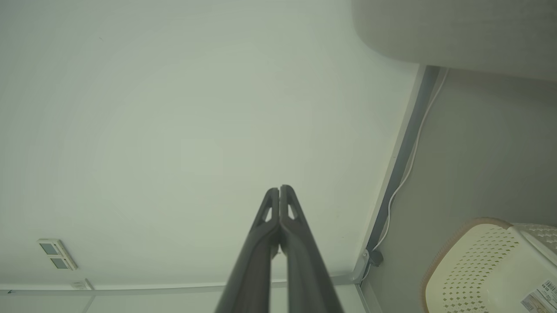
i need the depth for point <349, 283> Depth: 39.8 inches.
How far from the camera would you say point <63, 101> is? Roughly 21.8 inches from the viewpoint.
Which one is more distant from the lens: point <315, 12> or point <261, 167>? Point <261, 167> is further away.
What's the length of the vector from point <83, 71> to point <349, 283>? Around 49.0 inches, point to point.
